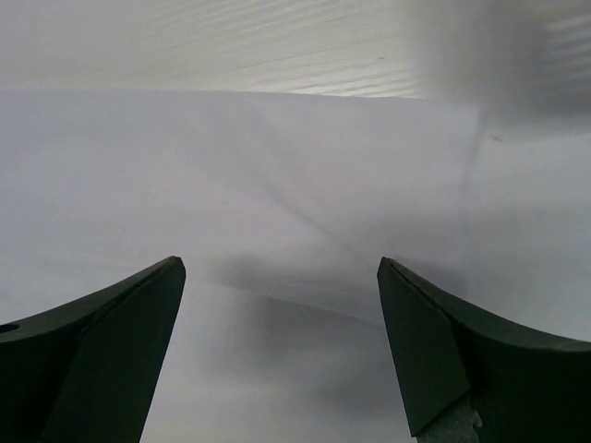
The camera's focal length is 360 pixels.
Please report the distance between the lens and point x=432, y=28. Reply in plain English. Measured from the camera, point x=432, y=28 is 171mm away.
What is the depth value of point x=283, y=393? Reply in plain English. The camera sees point x=283, y=393 at a depth of 205mm.
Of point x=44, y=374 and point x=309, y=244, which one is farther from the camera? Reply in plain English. Out of point x=309, y=244 and point x=44, y=374, the one further from the camera is point x=309, y=244.
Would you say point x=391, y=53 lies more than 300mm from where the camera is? Nope
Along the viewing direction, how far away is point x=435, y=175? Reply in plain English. The picture puts point x=435, y=175 at a depth of 178mm.
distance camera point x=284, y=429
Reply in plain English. Point x=284, y=429 appears at a camera distance of 208mm.
